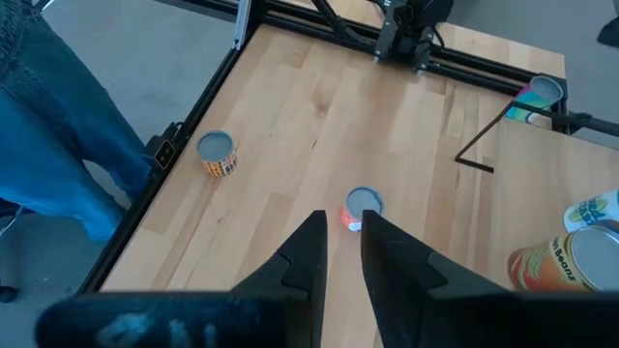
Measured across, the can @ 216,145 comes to 6 cm.
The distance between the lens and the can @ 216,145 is 55 cm.
